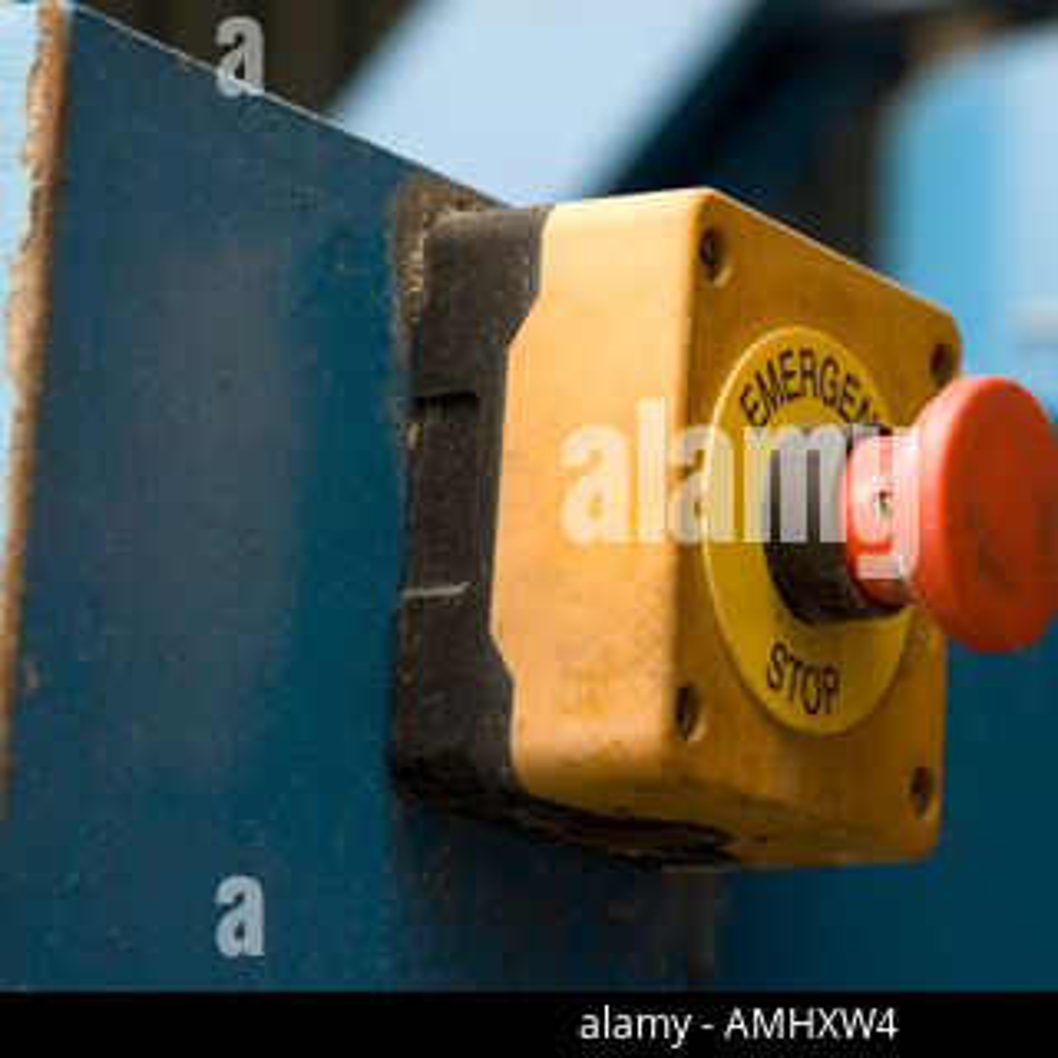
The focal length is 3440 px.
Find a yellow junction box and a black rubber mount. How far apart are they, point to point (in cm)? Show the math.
Yellow junction box: at (705, 616), depth ≈ 40.1 cm
Black rubber mount: at (464, 547), depth ≈ 41.4 cm
Offset in the image plane ≈ 3.0 cm
Depth offset = 41.4 - 40.1 = 1.3 cm
Distance = √(offset in the image plane² + depth offset²) = √(3.0² + 1.3²) = 3.3 cm
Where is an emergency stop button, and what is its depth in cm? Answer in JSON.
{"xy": [963, 517], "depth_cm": 40.6}
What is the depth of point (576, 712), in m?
0.398
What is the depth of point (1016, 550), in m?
0.417
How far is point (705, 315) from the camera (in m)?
0.406
